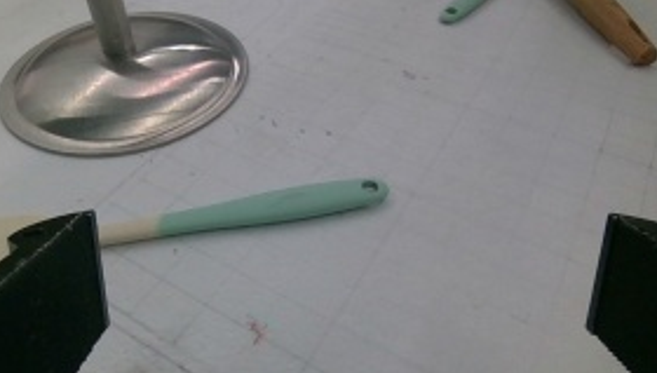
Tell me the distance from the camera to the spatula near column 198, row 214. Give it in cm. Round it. 23
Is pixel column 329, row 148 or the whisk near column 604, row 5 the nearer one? pixel column 329, row 148
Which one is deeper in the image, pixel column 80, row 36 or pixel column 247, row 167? pixel column 80, row 36
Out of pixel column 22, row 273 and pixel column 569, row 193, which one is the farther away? pixel column 569, row 193
